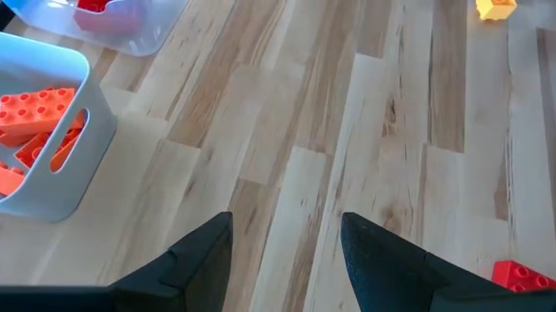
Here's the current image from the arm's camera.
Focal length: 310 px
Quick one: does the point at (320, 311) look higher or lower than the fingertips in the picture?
Lower.
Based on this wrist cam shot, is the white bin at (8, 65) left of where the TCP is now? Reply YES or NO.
YES
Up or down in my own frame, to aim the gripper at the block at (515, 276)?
Down.
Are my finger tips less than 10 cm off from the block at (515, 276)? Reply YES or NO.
NO
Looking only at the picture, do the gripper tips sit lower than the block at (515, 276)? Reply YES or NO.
NO.
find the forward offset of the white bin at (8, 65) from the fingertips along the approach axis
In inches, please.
8.5 in forward.
